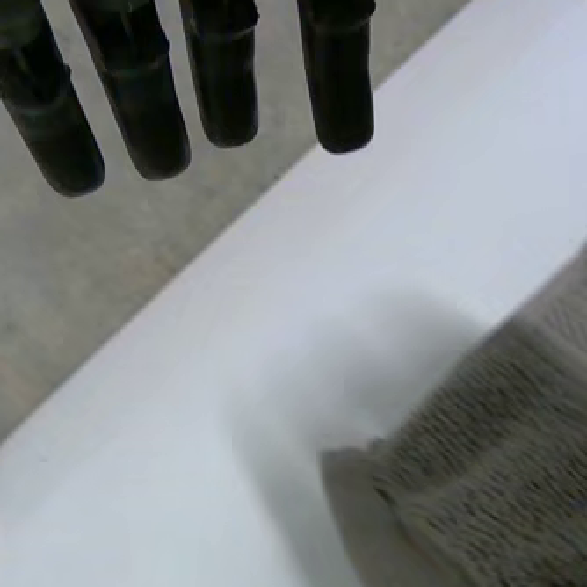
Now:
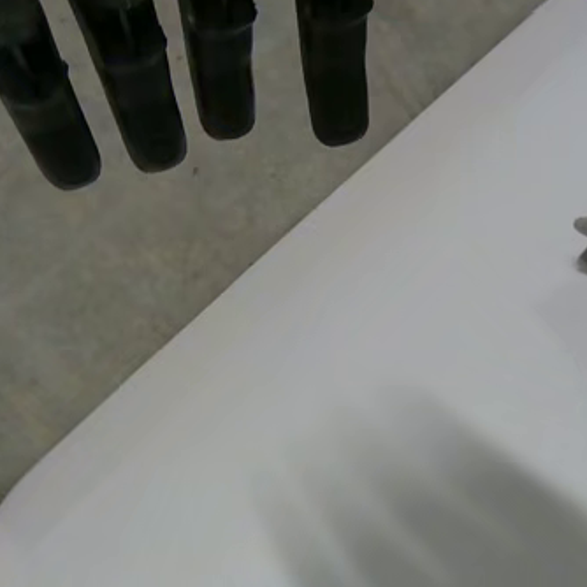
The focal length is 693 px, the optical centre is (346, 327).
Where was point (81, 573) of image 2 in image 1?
[67, 582]
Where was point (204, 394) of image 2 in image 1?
[226, 337]
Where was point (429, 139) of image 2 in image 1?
[503, 11]
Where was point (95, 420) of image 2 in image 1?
[87, 373]
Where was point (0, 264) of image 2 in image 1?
out of view
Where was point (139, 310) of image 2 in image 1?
[138, 236]
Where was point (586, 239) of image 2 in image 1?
out of view
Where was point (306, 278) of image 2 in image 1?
[353, 187]
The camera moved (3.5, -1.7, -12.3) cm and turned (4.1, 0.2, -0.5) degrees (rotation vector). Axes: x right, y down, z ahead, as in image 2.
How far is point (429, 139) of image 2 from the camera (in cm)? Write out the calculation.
Match in image 1: (503, 11)
Lens distortion: small
With the camera's turn undone = (503, 11) rotated by (-4.1, -0.2, 0.5) degrees = (498, 71)
Shift in x = 498 - 429 = 69 px
Pixels from centre = 498 - 346 = 152 px
Depth = (focal length * move right - pixels from centre * move ahead) / shift = (693 * 3.5 - 152 * (-12.3)) / 69 = (2425.5 - (-1869.6)) / 69 = 4295.1 / 69 = 62.2 cm
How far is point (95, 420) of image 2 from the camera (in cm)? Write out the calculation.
Match in image 1: (87, 373)
Lens distortion: small
With the camera's turn undone = (87, 373) rotated by (-4.1, -0.2, 0.5) degrees = (82, 421)
Shift in x = 82 - 95 = -13 px
Pixels from centre = 82 - 346 = -264 px
Depth = (focal length * move right - pixels from centre * move ahead) / shift = (693 * 3.5 - (-264) * (-12.3)) / (-13) = (2425.5 - 3247.2) / (-13) = -821.7 / (-13) = 63.2 cm
